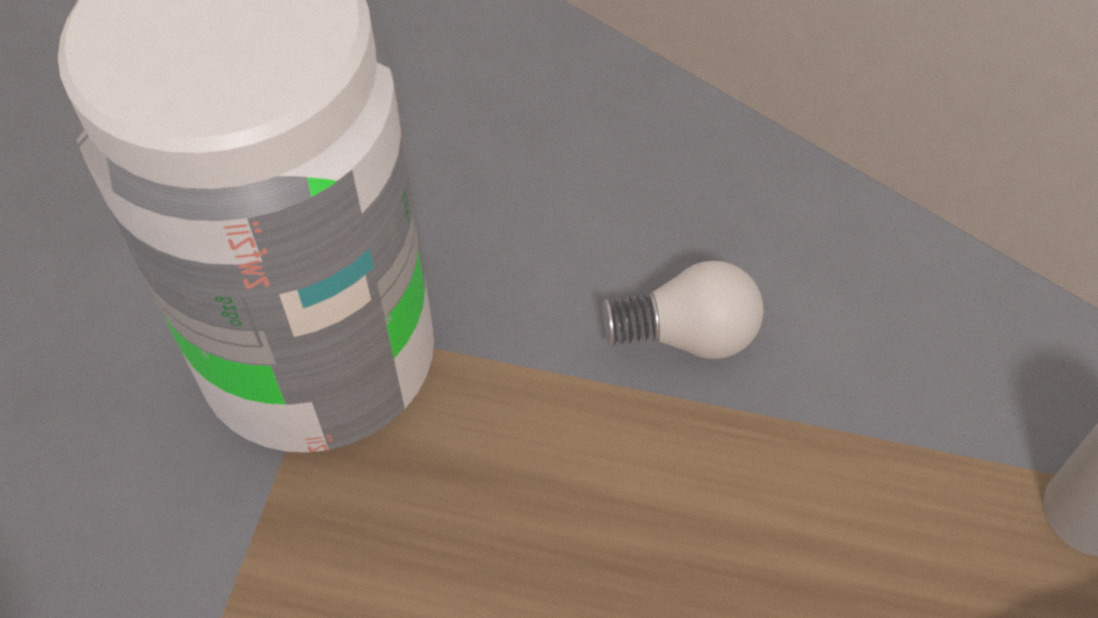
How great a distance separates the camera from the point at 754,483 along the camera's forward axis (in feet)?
1.102

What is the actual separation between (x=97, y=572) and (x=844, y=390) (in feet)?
0.688

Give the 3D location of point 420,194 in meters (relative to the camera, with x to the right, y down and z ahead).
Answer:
(-0.041, -0.036, 0.390)

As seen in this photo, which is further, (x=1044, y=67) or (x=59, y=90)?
(x=1044, y=67)

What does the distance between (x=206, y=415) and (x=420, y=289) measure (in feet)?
0.254

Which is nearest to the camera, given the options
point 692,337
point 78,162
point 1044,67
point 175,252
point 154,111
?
point 154,111

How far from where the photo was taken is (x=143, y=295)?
370mm

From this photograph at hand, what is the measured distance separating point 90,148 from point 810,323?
207 mm

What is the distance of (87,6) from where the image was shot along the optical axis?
250 mm

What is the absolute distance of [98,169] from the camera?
0.252m

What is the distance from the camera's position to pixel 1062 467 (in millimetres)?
324

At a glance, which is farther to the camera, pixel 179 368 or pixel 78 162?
pixel 78 162

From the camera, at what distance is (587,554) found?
0.325 meters

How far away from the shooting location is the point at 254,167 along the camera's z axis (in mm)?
239

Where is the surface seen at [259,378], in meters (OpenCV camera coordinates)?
(-0.070, 0.017, 0.301)

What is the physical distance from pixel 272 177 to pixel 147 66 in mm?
32

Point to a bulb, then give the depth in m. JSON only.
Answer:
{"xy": [692, 312], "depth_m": 0.338}

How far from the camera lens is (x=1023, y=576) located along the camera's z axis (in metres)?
0.322
